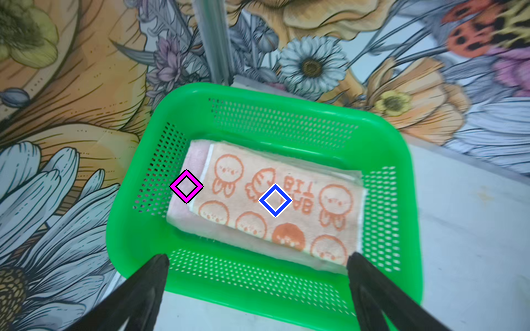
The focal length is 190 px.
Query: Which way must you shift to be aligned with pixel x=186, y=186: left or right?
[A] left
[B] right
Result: [A] left
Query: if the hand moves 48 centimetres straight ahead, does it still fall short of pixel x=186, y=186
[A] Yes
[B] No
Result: [B] No
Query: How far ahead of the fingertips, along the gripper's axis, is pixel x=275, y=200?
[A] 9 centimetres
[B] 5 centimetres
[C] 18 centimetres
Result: [C] 18 centimetres
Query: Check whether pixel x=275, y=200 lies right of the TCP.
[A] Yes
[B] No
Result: [A] Yes
